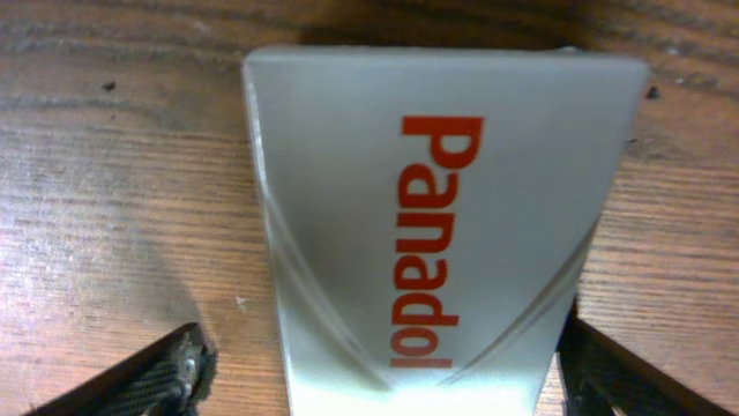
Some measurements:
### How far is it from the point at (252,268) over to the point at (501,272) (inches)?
About 2.2 inches.

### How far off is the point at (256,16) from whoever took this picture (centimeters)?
About 6.6 centimeters.

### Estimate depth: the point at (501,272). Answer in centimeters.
About 6.5 centimeters.

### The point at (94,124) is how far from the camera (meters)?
About 0.075 meters.

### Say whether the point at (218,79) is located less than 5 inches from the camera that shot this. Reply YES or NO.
YES.

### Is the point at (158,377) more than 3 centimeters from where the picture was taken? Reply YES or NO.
YES.

